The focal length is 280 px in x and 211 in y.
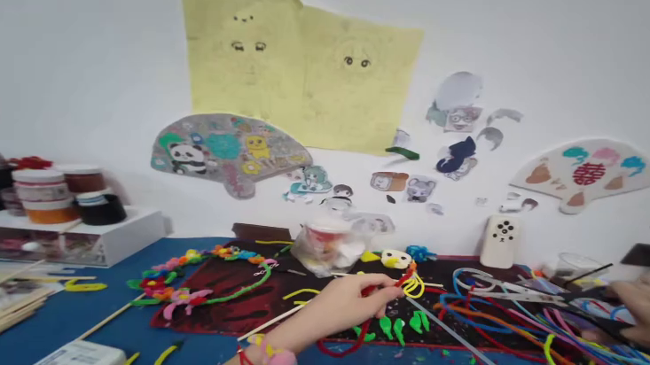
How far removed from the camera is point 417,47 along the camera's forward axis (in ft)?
1.755

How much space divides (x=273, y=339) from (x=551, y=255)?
2.563 ft

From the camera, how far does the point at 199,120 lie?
2.044 ft

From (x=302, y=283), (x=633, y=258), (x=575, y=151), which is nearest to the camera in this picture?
(x=302, y=283)

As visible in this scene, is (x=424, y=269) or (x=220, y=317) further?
(x=424, y=269)

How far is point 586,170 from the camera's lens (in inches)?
22.37

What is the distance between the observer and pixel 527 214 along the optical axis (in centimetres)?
61.5

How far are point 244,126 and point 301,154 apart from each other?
0.429ft

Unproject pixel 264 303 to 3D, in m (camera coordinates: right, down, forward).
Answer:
(-0.097, 0.259, 0.438)

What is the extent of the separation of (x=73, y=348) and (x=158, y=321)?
8.3cm

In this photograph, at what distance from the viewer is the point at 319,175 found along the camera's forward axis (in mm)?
639

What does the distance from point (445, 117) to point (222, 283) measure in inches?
23.04

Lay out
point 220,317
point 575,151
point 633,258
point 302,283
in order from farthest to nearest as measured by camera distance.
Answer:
point 633,258
point 575,151
point 302,283
point 220,317

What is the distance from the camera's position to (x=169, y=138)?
647 mm

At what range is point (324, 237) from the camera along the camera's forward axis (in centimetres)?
51.1

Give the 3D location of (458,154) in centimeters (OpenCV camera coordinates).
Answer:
(28.9, -8.1, 58.6)

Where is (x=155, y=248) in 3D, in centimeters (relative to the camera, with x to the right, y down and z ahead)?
(-35.5, 18.8, 62.8)

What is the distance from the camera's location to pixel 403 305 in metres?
0.445

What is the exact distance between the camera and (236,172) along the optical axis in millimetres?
650

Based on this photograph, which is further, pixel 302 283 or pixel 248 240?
pixel 248 240

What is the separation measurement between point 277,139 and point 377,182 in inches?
9.47

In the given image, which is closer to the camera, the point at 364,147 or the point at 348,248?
the point at 348,248

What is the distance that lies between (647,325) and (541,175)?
0.461 meters
